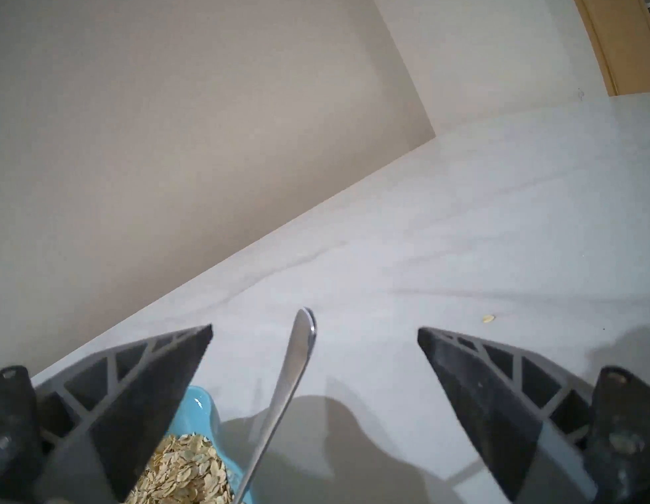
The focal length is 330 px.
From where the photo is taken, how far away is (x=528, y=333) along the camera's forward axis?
7.19 inches

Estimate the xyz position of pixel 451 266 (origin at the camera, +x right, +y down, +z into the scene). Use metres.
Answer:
(0.115, 0.014, 0.292)

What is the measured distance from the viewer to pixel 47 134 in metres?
0.75

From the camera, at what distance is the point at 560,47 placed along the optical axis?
22.67 inches

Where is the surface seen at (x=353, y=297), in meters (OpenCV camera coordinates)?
(0.029, 0.047, 0.330)

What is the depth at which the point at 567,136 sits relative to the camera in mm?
427

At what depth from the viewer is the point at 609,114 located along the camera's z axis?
40.7cm

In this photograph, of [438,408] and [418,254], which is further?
[418,254]

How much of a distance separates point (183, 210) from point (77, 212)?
0.30m

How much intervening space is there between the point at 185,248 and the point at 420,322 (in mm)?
841

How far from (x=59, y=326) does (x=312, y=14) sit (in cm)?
121.1

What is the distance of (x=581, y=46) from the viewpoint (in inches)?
22.30

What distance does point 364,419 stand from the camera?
0.19 metres

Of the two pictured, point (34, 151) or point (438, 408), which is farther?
point (34, 151)

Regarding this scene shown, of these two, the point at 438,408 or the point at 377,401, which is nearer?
the point at 438,408

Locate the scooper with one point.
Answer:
[289, 385]

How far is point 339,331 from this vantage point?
11.32 inches

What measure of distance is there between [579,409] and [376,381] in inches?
6.44
